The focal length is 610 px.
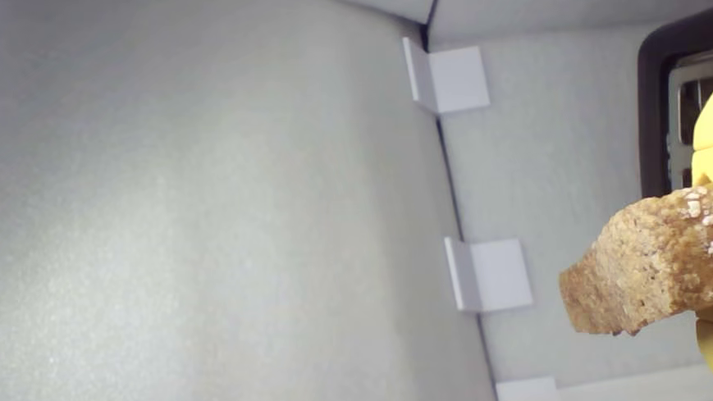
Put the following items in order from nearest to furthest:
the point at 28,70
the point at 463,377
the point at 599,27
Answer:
the point at 28,70
the point at 463,377
the point at 599,27

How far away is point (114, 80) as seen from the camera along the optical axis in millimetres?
465

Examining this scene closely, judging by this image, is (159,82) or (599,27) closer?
(159,82)

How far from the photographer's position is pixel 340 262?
0.513 meters

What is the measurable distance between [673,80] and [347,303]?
357 millimetres

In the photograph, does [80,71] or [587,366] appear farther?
[587,366]

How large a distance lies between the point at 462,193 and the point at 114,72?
0.380 meters

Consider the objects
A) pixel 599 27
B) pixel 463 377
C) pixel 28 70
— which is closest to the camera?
pixel 28 70

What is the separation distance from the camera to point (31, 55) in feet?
1.447

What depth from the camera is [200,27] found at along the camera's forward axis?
527 mm

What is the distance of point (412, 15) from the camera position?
69.0 cm

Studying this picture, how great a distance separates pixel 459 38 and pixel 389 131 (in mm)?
189

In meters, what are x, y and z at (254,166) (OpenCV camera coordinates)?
(-0.083, -0.028, 0.501)

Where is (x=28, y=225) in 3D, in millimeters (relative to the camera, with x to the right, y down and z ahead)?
(-211, 17, 397)

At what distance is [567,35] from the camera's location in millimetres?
737

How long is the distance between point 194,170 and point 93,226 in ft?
0.287

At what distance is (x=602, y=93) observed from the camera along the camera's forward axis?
71.9cm

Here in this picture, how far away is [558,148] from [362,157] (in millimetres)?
257

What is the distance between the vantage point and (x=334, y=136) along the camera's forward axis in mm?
567

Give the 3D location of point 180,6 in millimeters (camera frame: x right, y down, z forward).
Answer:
(-147, -161, 523)

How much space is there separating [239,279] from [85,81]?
0.180 metres

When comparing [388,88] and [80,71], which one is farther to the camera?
[388,88]

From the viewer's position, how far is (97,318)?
393mm
